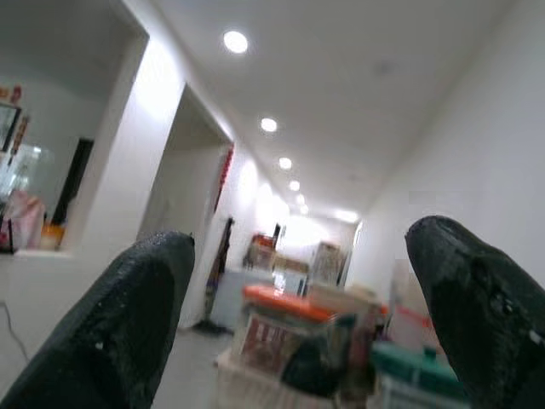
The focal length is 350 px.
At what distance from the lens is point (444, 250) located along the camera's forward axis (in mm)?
81

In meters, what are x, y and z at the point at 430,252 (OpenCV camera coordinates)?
(0.039, 0.012, 0.087)

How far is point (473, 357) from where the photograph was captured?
2.80 inches

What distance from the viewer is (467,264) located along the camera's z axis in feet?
0.237

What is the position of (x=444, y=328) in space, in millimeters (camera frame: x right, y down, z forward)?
(40, 29, 81)

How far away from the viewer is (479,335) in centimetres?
6.9

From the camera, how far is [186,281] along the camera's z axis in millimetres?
92

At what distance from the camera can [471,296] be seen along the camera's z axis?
7.1 centimetres

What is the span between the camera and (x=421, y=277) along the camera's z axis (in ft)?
0.304

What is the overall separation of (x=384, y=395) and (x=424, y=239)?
939 millimetres

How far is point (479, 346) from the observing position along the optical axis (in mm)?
69

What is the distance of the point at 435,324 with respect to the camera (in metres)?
0.085

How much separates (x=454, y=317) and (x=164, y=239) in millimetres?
70

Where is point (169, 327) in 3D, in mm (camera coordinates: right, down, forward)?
(-24, 28, 79)
